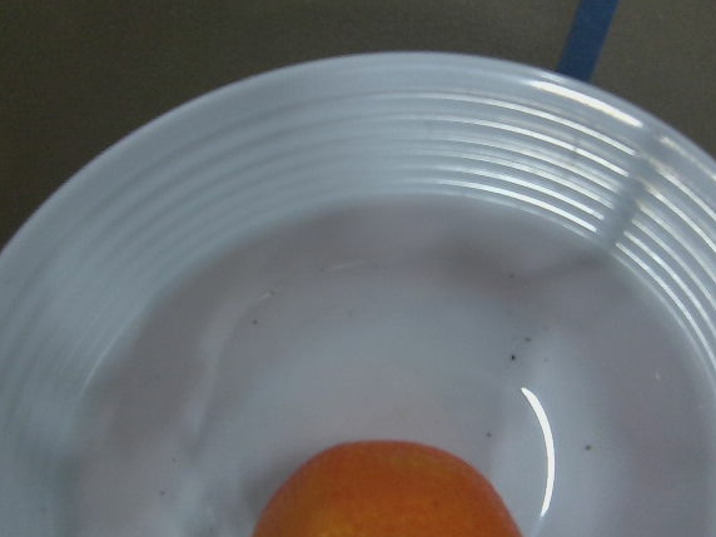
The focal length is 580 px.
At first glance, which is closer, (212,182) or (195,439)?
(212,182)

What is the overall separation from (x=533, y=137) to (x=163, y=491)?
0.12 m

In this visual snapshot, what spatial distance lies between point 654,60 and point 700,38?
0.046ft

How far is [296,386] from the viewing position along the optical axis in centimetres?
15.2

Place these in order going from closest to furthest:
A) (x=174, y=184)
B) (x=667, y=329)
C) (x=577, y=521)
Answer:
(x=174, y=184), (x=667, y=329), (x=577, y=521)

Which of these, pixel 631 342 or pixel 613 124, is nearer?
pixel 613 124

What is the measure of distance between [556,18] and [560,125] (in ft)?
0.16

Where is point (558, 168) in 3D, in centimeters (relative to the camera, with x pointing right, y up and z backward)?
(4.3, 2.1, -12.6)

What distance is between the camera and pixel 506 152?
0.12 meters

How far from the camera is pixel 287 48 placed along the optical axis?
5.85 inches

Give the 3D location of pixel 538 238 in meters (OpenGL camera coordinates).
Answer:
(0.041, 0.007, -0.134)

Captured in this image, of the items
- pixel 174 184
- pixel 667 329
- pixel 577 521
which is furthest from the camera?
pixel 577 521

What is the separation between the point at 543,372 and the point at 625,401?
2.1 centimetres

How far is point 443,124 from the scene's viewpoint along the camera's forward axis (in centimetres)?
12.2

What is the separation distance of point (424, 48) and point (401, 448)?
0.336 ft

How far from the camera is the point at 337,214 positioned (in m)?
0.13

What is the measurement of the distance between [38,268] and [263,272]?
1.82 inches

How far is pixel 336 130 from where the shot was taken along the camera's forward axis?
4.72 inches

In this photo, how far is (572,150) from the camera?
0.12 metres

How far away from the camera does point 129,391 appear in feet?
0.44

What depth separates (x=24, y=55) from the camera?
5.59 inches

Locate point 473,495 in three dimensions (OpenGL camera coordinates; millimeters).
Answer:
(27, -54, -138)

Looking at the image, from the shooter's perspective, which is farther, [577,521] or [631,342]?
[577,521]
